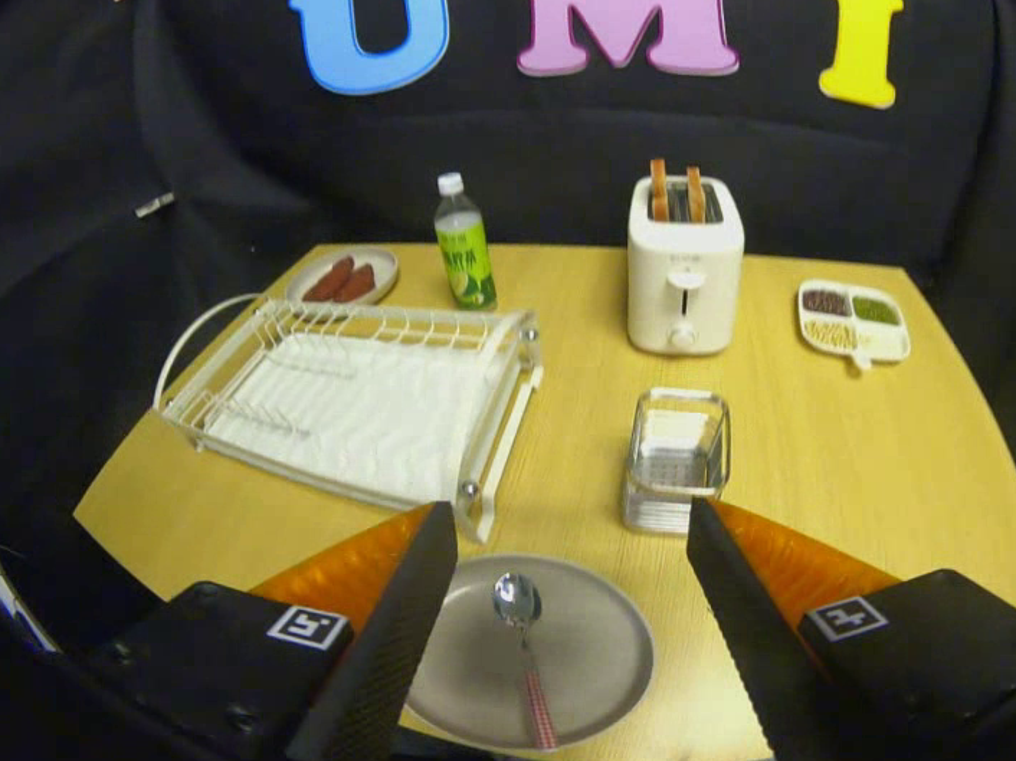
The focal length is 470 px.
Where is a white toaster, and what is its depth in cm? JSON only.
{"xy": [681, 253], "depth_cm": 45.5}
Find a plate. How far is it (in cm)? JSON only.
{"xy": [592, 635], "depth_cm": 27.4}
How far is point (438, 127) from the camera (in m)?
0.710
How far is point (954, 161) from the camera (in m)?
0.655
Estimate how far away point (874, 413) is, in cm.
43.6
